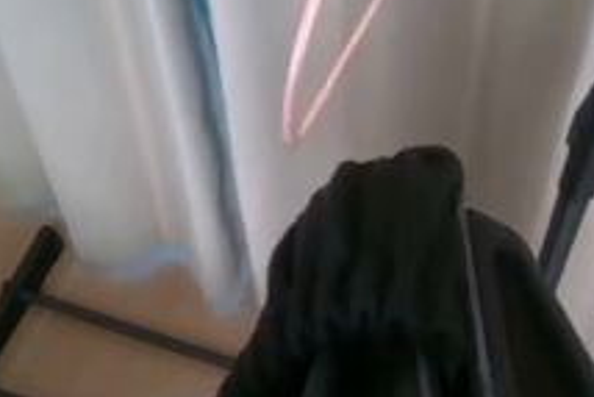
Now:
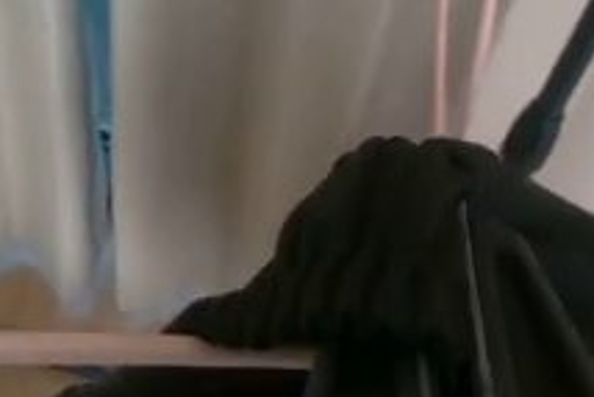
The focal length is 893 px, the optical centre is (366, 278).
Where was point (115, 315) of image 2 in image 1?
[255, 309]
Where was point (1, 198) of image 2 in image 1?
[149, 198]
